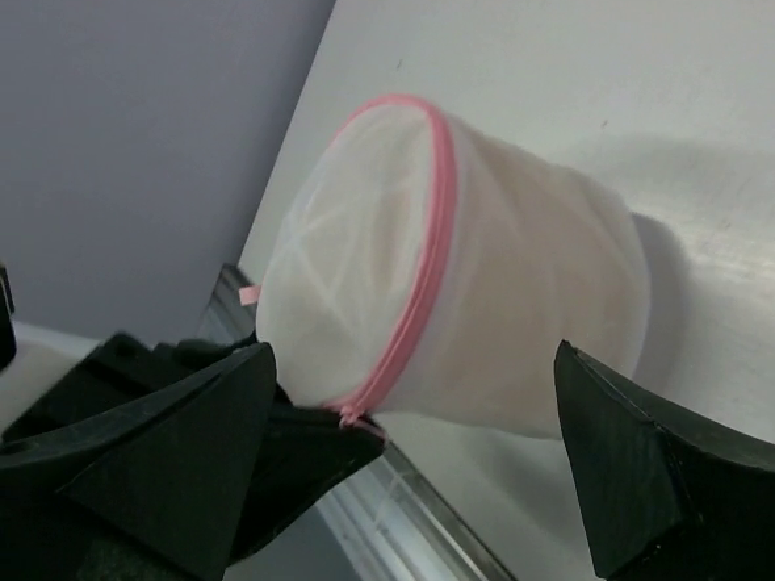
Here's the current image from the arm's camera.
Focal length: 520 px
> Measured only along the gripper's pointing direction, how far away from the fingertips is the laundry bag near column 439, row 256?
Approximately 4.7 centimetres
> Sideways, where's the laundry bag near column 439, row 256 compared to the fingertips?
Right by 0.8 centimetres
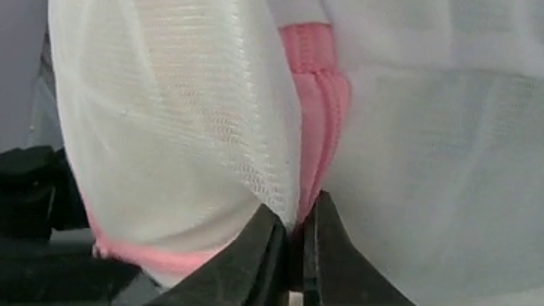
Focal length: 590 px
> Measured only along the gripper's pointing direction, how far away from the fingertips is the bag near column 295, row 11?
Approximately 1.4 centimetres
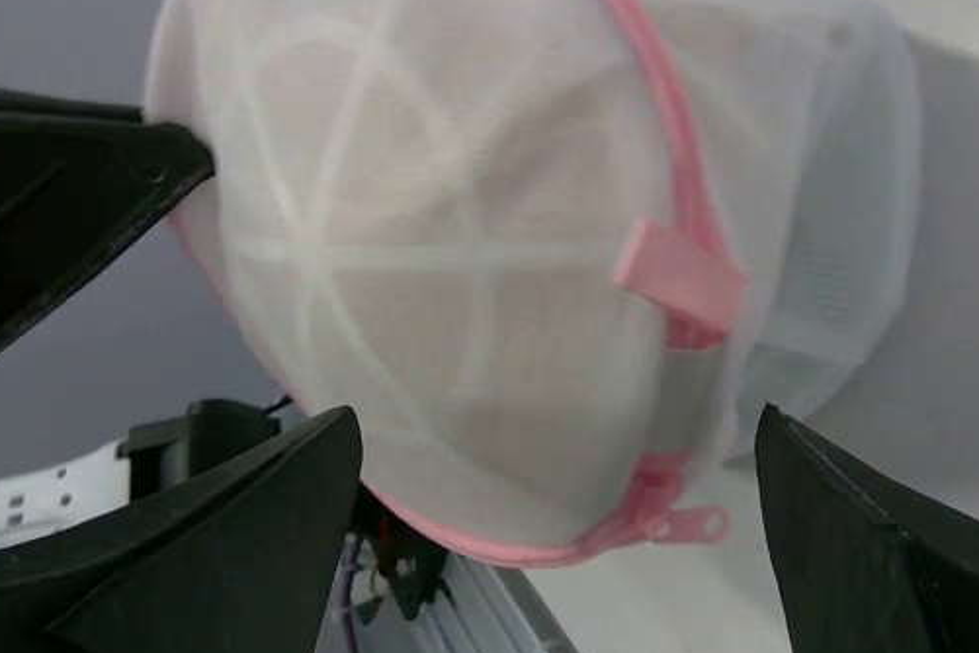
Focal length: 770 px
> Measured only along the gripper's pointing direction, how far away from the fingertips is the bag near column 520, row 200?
Approximately 1.5 centimetres
